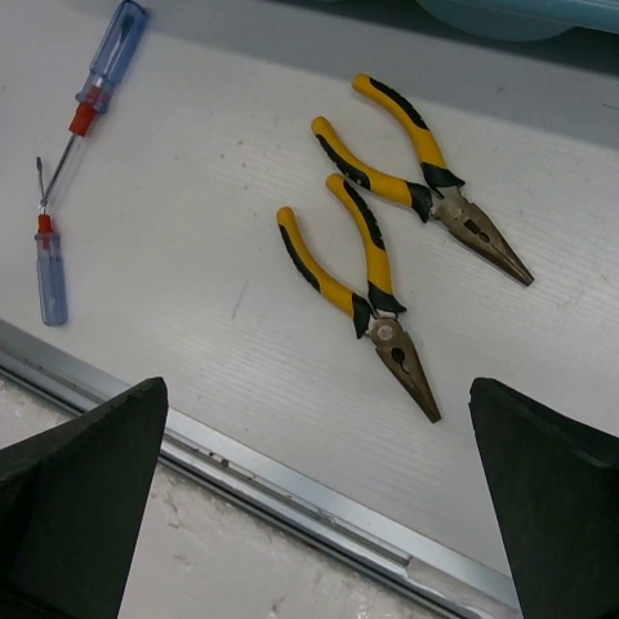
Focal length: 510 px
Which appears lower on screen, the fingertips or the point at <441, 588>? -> the point at <441, 588>
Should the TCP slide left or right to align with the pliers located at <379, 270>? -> right
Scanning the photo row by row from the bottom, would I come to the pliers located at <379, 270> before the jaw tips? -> no
